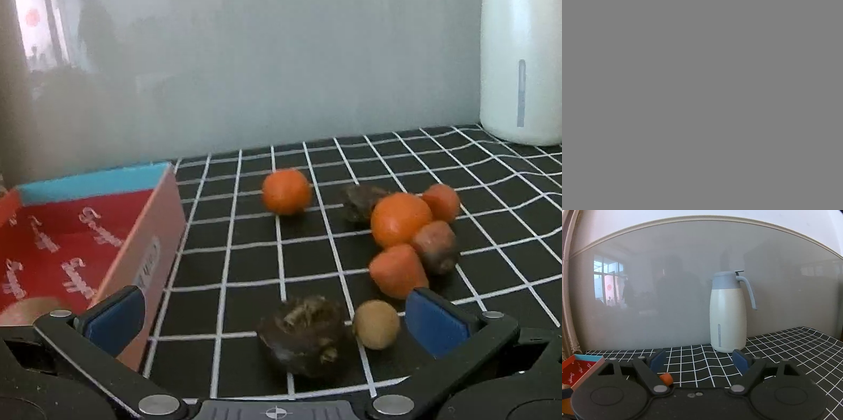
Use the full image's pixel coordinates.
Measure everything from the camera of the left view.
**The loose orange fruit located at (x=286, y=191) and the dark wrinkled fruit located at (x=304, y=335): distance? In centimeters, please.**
As the crow flies, the loose orange fruit located at (x=286, y=191) to the dark wrinkled fruit located at (x=304, y=335) is 15.3cm.

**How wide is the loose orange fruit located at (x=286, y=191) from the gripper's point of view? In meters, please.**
The width across the loose orange fruit located at (x=286, y=191) works out to 0.041m.

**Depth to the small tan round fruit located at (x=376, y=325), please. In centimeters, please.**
In this image, the depth of the small tan round fruit located at (x=376, y=325) is roughly 18.7cm.

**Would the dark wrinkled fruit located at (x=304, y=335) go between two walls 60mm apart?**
yes

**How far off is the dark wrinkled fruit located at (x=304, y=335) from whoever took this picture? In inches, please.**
The range from the camera to the dark wrinkled fruit located at (x=304, y=335) is 7.1in.

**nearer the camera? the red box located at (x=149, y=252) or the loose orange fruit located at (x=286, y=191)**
Of the red box located at (x=149, y=252) and the loose orange fruit located at (x=286, y=191), the shallower in depth is the red box.

